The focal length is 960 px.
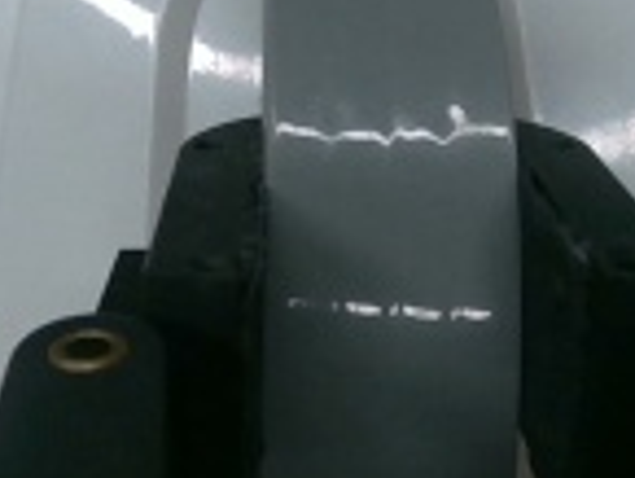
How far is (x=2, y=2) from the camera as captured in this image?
0.156 metres

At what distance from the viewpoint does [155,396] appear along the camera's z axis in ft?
0.208

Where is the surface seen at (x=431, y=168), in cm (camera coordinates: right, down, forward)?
(1.0, -0.6, 8.2)

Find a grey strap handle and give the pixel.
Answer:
[374, 2]

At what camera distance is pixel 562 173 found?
83mm

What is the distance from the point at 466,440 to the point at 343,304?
15mm

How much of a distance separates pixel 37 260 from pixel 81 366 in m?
0.070

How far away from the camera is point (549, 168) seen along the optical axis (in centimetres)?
8.4

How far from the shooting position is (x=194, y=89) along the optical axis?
0.140m

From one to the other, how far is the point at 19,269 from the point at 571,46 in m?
0.084

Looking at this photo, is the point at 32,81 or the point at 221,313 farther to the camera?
the point at 32,81

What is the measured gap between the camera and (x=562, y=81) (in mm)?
131

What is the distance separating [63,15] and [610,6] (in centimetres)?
8.6

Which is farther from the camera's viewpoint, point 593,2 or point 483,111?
point 593,2

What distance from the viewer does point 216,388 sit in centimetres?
7.2

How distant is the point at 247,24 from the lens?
5.66 inches

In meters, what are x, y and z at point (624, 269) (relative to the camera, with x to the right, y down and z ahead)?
(0.023, 0.002, 0.072)
